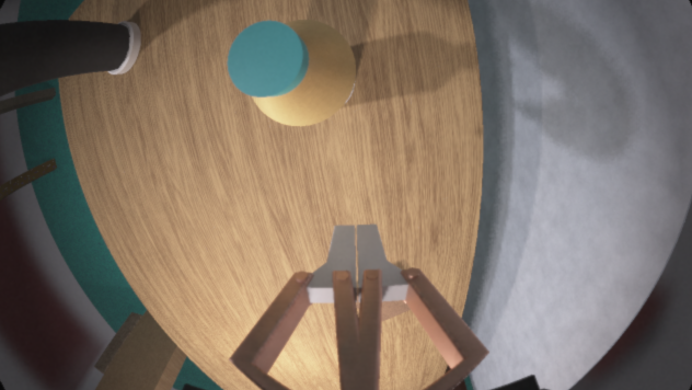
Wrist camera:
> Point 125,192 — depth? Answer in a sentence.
The depth of point 125,192 is 33.4 cm.
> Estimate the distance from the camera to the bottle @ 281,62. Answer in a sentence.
The depth of the bottle @ 281,62 is 7.7 cm.
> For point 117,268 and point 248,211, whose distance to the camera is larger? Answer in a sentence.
Between point 117,268 and point 248,211, the more distant from the lens is point 117,268.
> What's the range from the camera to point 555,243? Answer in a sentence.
The z-distance from the camera to point 555,243 is 46.3 cm.
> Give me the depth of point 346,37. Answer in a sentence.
The camera sees point 346,37 at a depth of 24.5 cm.
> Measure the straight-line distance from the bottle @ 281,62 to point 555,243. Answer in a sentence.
The vector from the bottle @ 281,62 to point 555,243 has a length of 70.8 cm.
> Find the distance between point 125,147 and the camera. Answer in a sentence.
Point 125,147 has a depth from the camera of 29.9 cm.
